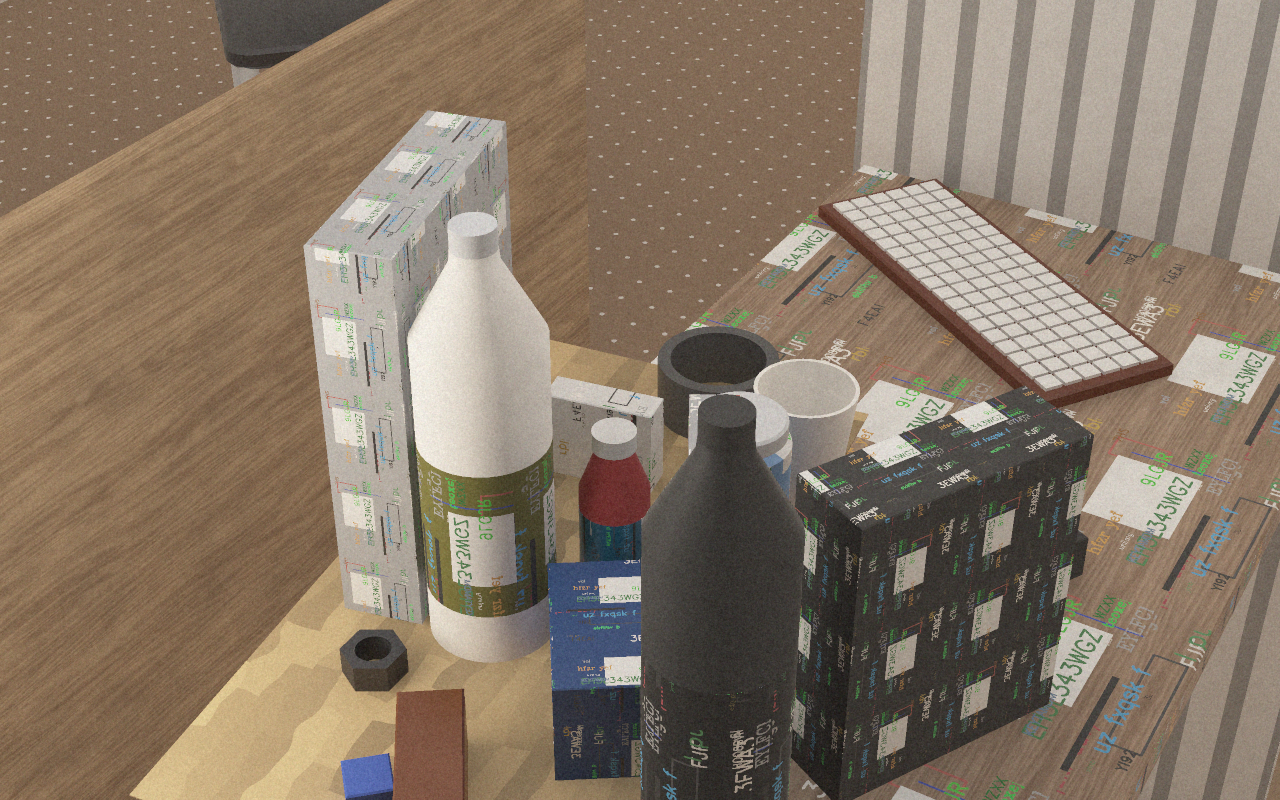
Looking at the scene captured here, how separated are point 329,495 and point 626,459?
2.181 feet

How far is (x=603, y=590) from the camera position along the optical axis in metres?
1.205

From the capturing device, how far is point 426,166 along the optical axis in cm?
122.8

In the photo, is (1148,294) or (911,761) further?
(1148,294)

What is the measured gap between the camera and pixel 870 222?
5.675 feet

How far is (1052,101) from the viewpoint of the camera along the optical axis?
5.645 feet

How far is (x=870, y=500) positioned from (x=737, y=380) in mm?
488

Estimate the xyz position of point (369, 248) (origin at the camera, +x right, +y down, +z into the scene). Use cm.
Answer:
(-16.4, -9.2, 114.0)

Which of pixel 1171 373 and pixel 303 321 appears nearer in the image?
pixel 1171 373

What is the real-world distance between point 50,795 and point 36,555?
236mm

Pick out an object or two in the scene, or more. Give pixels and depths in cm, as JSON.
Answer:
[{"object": "nut", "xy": [373, 649], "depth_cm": 126.0}, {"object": "box", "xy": [596, 668], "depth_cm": 114.5}]

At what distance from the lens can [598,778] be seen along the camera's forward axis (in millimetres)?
1174

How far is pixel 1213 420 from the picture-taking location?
4.919ft

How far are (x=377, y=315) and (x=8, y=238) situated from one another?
0.365 meters

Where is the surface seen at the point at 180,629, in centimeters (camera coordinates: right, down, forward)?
(-41.0, 20.5, 167.8)

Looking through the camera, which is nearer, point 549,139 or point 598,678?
point 598,678

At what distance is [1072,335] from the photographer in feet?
5.159

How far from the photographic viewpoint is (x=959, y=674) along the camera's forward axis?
115.7 centimetres
